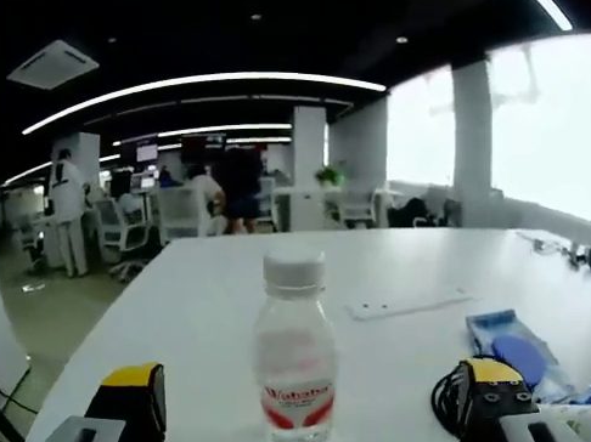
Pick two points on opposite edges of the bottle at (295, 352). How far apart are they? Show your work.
True size ≈ 4.6 cm
Edge pixels: (254, 352), (336, 352)
Size in pixels = 336 - 254 = 82 px
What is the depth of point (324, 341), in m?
0.14
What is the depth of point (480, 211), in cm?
126.7
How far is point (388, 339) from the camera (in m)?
0.34
